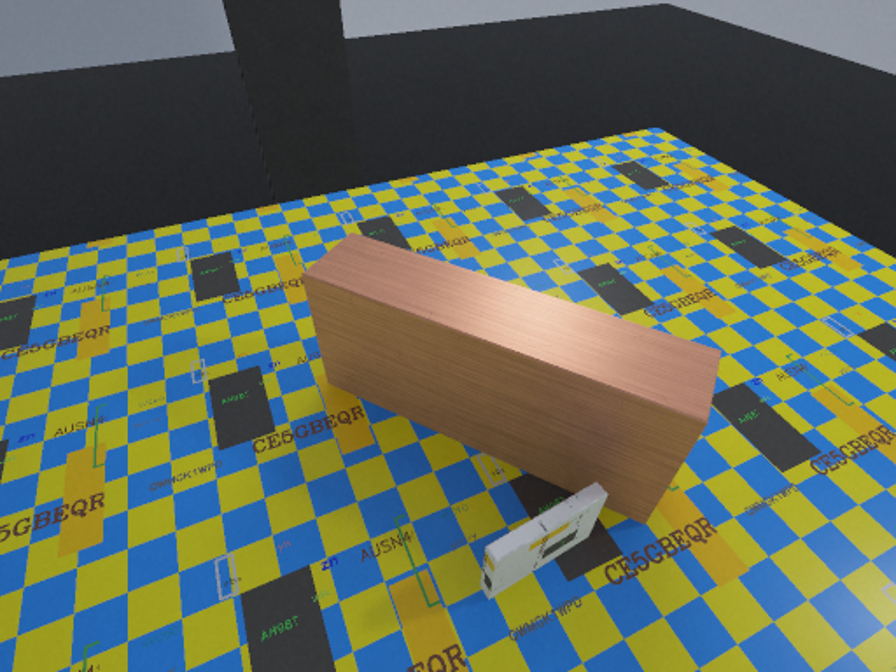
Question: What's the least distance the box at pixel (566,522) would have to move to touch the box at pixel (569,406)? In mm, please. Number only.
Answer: 18

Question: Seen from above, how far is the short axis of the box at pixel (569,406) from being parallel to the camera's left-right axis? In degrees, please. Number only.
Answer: 63

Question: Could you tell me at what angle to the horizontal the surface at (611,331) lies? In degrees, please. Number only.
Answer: 0

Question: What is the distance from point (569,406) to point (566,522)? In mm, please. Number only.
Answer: 59

